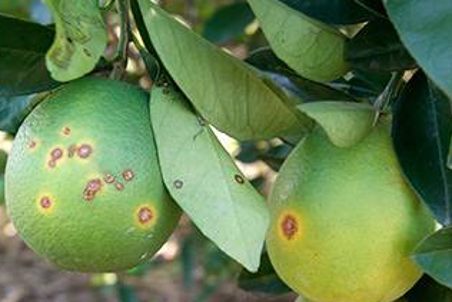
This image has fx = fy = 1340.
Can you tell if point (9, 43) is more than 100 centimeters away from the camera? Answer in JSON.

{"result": false}

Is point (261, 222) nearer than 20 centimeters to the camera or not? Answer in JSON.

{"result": false}

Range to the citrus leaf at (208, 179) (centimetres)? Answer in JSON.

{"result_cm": 53.0}

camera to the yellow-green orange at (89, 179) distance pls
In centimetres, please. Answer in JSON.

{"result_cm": 52.6}

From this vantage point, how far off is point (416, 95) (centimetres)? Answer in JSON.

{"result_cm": 56.8}

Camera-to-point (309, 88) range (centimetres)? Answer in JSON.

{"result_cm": 60.0}

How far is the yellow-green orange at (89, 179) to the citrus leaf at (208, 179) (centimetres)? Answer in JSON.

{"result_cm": 4.7}

